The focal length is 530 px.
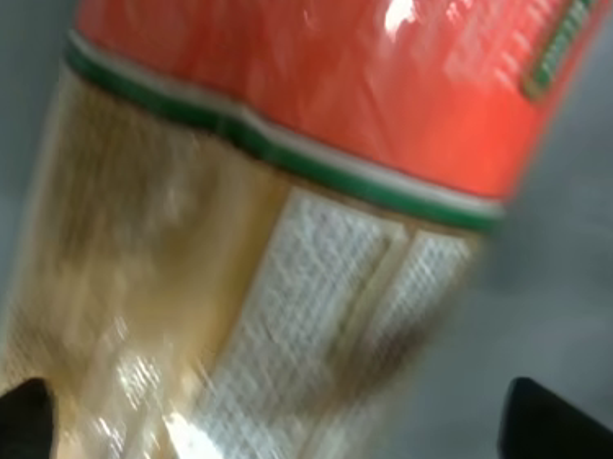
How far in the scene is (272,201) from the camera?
0.081 m

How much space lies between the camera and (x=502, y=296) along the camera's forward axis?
11.9 cm

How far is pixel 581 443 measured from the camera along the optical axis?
72 millimetres

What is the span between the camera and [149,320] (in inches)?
3.50

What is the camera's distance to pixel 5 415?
0.257ft

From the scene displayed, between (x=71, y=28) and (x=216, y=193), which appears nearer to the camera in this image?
(x=216, y=193)

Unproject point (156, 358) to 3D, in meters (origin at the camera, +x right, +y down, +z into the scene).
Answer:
(-0.026, 0.022, 0.090)

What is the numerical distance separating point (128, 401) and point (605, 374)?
0.102 metres

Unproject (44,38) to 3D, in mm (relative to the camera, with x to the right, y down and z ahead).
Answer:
(-58, -42, 112)

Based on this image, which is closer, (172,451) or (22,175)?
(172,451)

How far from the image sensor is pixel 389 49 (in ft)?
0.246

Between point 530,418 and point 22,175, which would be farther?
point 22,175

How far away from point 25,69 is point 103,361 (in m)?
0.069

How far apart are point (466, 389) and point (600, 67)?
0.074m

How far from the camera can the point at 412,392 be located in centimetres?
12.7

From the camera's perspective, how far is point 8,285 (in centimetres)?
13.2

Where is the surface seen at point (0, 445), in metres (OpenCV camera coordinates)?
(-0.045, 0.032, 0.076)

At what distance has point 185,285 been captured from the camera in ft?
0.284

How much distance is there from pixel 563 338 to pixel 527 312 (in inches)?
0.39
